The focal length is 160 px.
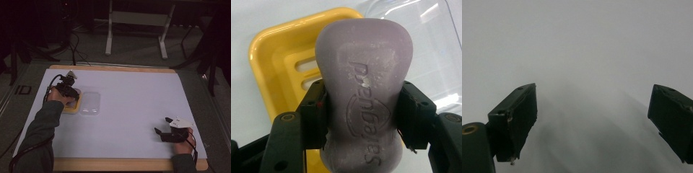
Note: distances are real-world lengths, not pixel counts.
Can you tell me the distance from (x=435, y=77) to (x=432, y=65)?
0.012m

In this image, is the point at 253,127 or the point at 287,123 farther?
the point at 253,127

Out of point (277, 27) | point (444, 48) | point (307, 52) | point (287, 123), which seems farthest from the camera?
point (444, 48)

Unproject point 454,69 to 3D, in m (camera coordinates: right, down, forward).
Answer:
(0.113, -0.018, 0.162)

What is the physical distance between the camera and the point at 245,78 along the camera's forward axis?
146 mm

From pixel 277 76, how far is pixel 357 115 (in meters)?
0.091

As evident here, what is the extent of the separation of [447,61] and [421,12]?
57 mm

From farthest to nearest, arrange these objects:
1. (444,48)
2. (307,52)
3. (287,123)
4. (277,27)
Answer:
(444,48) → (307,52) → (277,27) → (287,123)

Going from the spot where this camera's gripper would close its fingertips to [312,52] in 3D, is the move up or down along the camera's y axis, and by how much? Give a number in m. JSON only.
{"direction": "up", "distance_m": 0.032}

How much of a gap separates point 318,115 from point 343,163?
0.084 feet

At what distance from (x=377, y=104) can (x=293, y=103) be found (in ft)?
0.303

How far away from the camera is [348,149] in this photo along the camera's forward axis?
0.072m

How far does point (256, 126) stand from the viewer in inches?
5.87

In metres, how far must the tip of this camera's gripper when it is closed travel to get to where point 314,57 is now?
0.056

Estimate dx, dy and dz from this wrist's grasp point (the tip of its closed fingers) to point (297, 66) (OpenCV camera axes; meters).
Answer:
(-0.054, -0.020, 0.029)

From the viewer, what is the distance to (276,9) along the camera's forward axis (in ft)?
0.476

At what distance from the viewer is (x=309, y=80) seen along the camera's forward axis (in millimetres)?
142

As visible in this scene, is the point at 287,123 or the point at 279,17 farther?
the point at 279,17

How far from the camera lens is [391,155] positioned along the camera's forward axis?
0.240 ft

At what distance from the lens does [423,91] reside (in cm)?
16.0

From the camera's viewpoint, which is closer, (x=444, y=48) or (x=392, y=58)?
(x=392, y=58)

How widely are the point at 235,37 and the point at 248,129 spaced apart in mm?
87

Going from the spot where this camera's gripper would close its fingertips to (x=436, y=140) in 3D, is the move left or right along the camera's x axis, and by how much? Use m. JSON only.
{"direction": "right", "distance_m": 0.029}

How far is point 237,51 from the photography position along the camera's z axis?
14.4 centimetres

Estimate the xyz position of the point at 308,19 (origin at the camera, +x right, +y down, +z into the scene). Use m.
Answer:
(-0.027, -0.048, 0.112)

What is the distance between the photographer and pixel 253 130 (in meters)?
0.149

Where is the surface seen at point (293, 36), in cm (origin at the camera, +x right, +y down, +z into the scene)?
(-4.1, -3.9, 12.2)
